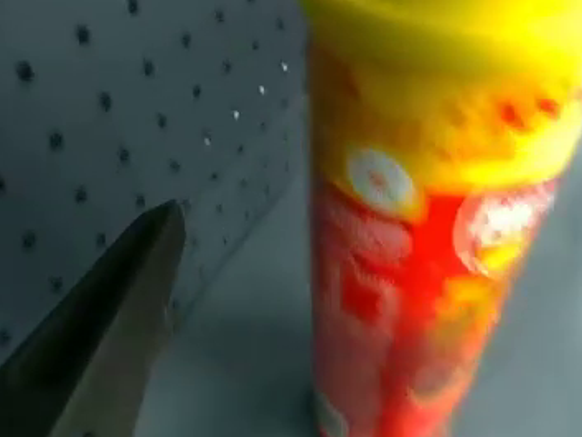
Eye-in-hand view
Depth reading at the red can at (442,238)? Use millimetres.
129 mm
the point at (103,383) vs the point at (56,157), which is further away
The point at (56,157)
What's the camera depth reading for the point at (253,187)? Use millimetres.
347 mm
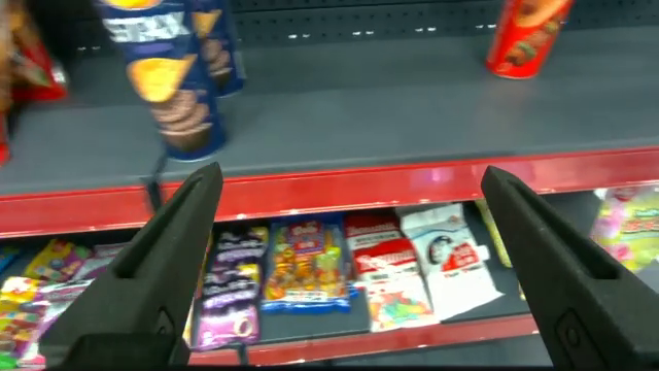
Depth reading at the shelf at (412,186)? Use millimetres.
328 mm
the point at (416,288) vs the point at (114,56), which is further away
The point at (416,288)
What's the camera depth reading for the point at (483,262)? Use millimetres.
717 mm
